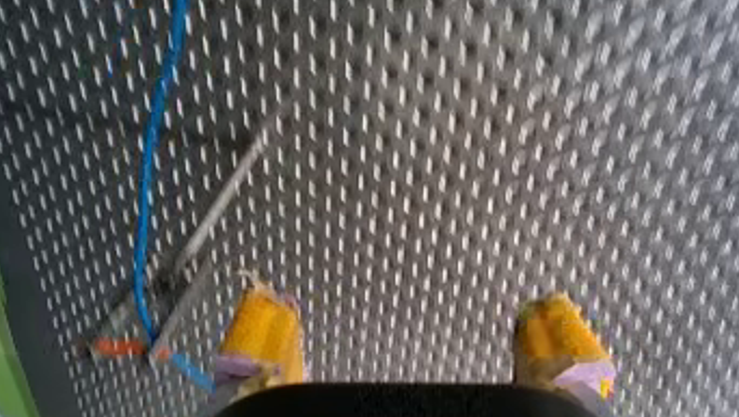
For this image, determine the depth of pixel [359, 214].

0.415 meters.

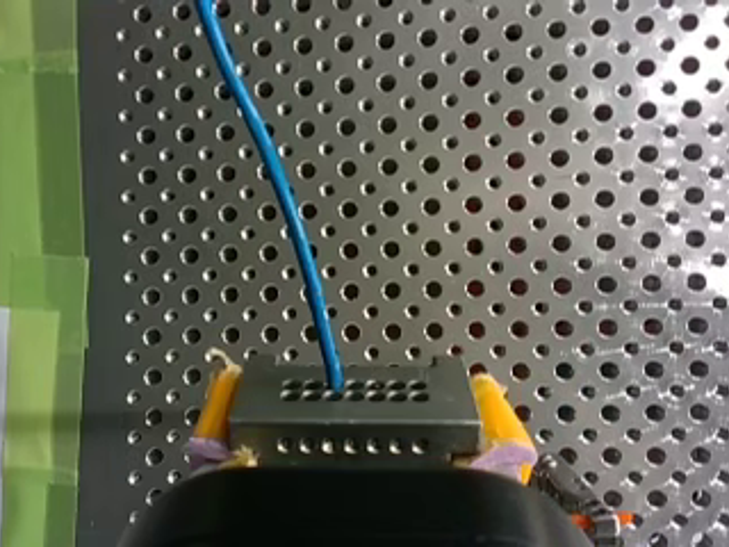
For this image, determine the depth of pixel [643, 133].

0.326 meters.

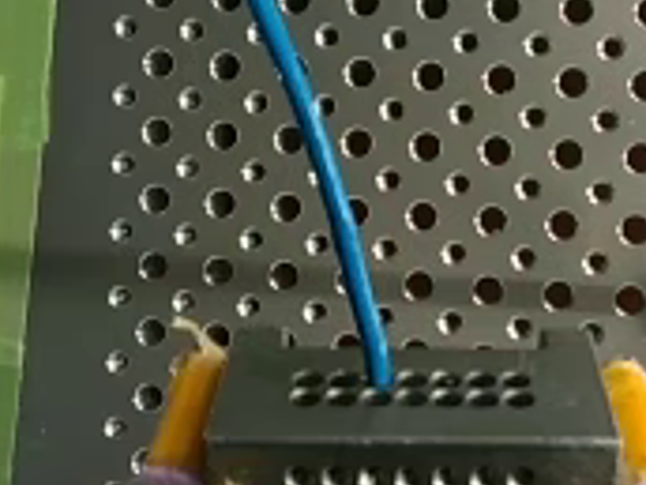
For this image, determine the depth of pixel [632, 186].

0.310 meters.

